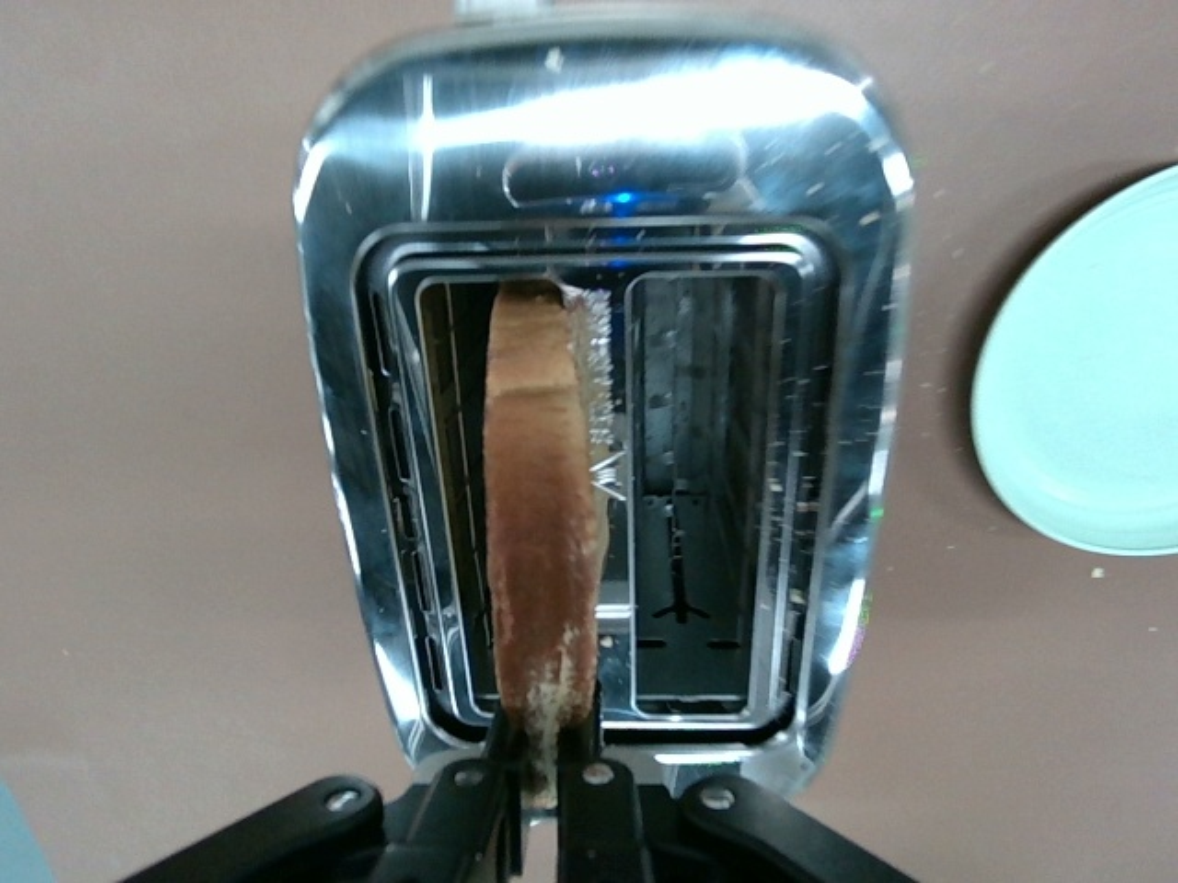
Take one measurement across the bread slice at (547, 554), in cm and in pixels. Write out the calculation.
Real size ≈ 11.5 cm
Opposite edges: (547, 278), (547, 790)
Size in the image = 790 − 278 = 512 px
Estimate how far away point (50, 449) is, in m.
0.41
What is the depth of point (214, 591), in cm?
44.6
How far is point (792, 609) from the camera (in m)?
0.21
